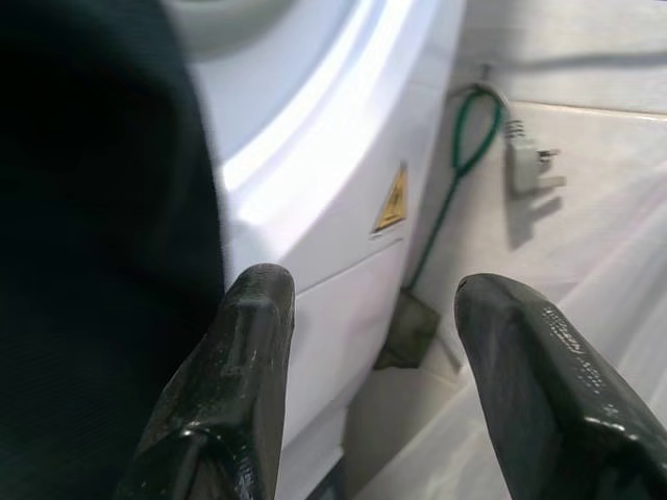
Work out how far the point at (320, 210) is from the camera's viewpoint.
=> 19.3 centimeters
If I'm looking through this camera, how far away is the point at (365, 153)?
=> 21.0 centimeters
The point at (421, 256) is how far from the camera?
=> 44.3 centimeters
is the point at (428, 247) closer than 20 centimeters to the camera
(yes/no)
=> no
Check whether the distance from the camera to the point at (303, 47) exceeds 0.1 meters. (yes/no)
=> yes
